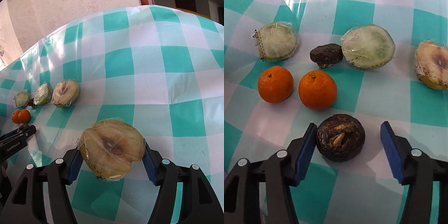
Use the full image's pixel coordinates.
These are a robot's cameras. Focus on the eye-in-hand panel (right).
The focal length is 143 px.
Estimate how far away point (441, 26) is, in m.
0.160
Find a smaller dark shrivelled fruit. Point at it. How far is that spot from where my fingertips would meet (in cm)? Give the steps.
Where the fingertips would meet: at (349, 128), depth ~ 13.1 cm
Smaller dark shrivelled fruit: at (326, 55), depth ~ 15.6 cm
Forward = object depth - fingertip depth = 15.6 - 13.1 = 2.5 cm
Right of the fingertips ~ -2.6 cm
Down from the fingertips ~ -7.5 cm
Distance = sqrt(forward**2 + right**2 + down**2) = sqrt(2.5**2 + (-2.6)**2 + (-7.5)**2) = 8.3 cm
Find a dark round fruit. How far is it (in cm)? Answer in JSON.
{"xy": [340, 137], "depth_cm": 9.9}
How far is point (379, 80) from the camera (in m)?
0.163
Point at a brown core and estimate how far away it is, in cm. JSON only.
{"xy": [443, 60], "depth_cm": 14.0}
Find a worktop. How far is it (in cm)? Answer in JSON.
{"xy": [431, 101], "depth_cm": 14.4}
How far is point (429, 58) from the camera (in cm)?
14.1
